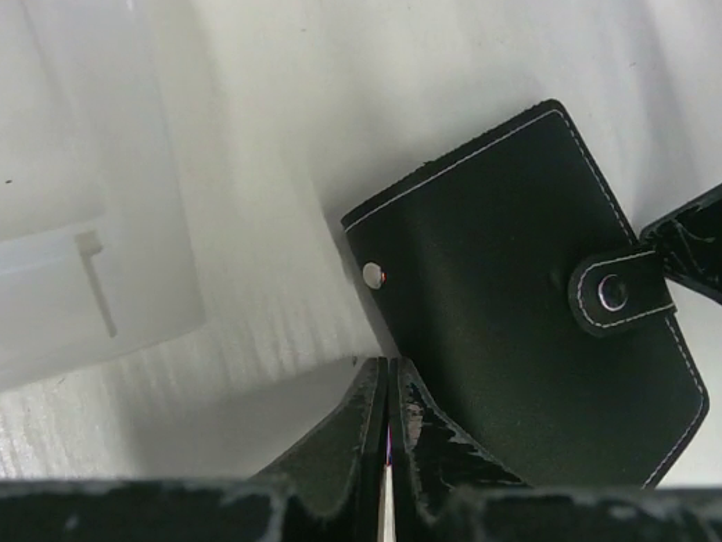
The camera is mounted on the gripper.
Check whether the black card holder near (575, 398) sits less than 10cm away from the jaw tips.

Yes

